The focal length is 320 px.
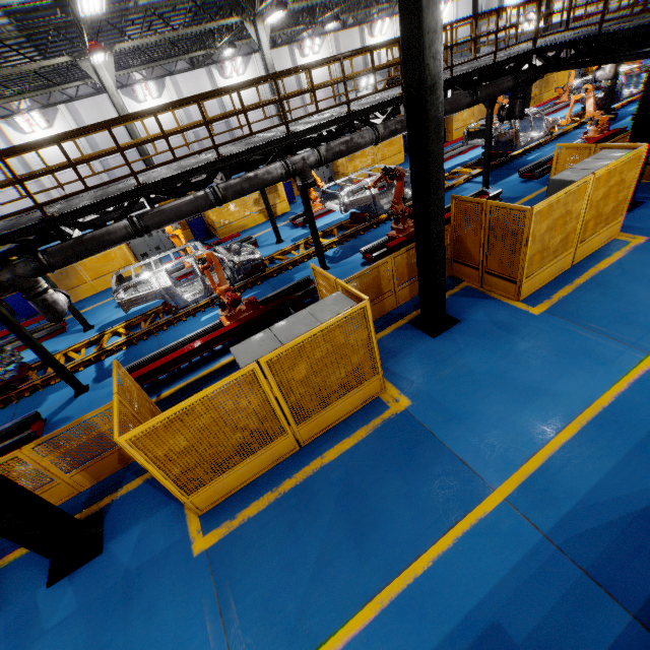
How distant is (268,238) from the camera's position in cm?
1495

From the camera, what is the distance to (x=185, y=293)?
38.1 feet

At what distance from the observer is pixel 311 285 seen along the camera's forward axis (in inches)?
386

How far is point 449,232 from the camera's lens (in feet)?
27.5

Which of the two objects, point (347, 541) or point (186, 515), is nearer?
point (347, 541)

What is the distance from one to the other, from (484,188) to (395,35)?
32.7m

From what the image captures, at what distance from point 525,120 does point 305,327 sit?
18.1m

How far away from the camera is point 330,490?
526 cm

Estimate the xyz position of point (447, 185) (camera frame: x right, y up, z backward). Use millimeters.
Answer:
(5328, 6079, -14148)

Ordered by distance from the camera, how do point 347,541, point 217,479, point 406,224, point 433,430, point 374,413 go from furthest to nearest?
point 406,224
point 374,413
point 433,430
point 217,479
point 347,541

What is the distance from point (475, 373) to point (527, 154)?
1452 centimetres

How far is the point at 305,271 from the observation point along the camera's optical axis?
11.5 m

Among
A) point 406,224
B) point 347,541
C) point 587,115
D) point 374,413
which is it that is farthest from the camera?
point 587,115

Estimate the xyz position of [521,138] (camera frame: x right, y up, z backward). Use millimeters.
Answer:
(9987, 9471, -16516)

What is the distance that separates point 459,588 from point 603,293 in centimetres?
688

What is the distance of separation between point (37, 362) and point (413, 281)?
11.9 metres

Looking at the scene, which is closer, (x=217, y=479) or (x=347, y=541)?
(x=347, y=541)

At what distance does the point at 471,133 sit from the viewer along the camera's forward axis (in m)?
15.5

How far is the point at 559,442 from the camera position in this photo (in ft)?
16.4

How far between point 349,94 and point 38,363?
114 ft

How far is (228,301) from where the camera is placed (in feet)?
28.3

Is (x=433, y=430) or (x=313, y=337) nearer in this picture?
(x=313, y=337)

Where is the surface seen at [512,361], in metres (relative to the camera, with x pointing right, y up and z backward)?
(3.69, -0.71, -6.40)
